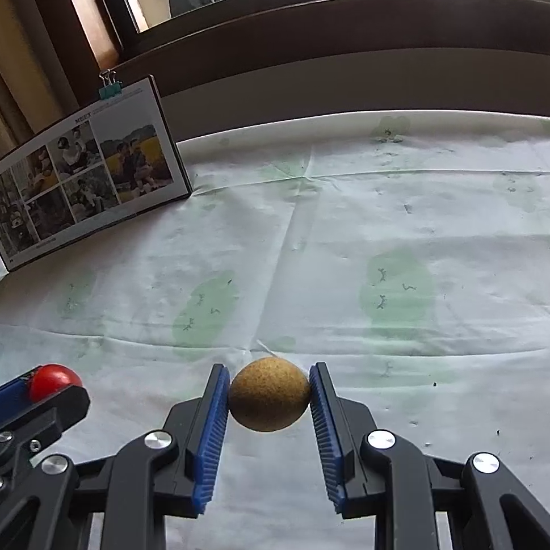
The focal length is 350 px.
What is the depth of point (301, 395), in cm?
11.3
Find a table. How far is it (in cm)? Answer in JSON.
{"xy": [470, 227], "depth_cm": 21.6}
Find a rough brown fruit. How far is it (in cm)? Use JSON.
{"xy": [269, 393], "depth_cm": 10.9}
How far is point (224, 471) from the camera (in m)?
0.148
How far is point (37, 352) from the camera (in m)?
0.248
